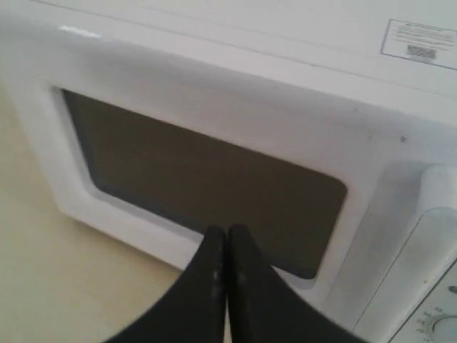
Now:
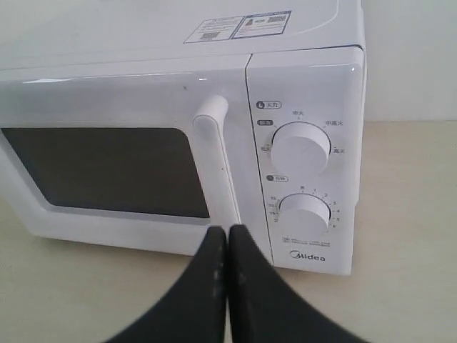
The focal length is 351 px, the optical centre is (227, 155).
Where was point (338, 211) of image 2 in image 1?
out of view
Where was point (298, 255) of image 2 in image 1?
out of view
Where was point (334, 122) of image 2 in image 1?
out of view
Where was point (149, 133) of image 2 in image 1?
[287, 170]
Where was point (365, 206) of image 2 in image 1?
out of view
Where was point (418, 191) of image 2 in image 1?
out of view
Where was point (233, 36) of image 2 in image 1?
out of view
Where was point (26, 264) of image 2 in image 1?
[46, 245]
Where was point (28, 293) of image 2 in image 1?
[42, 289]
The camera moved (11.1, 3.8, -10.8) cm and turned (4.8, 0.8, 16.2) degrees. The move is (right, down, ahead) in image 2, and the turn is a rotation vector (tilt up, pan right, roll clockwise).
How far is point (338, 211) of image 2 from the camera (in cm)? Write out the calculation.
Match in image 1: out of view, so can't triangulate
Estimated depth ~ 32.3 cm
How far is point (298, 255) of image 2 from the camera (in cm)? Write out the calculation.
Match in image 1: out of view, so can't triangulate
Estimated depth ~ 37.9 cm
